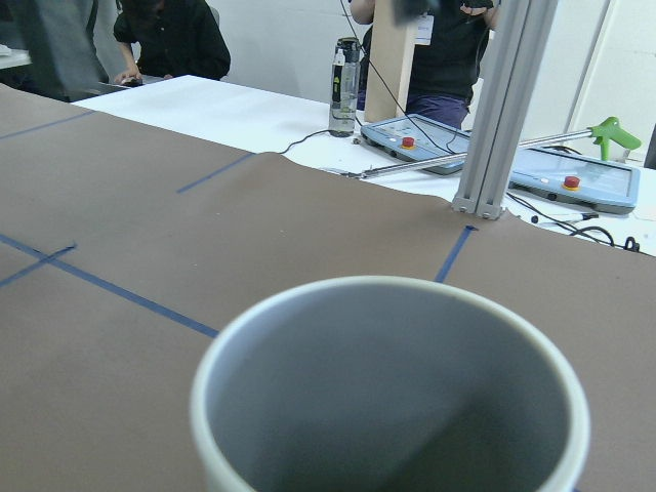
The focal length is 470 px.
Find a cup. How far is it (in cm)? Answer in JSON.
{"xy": [352, 383], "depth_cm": 14.1}
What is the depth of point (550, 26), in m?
0.527
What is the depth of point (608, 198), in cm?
94.2
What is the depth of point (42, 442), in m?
0.346
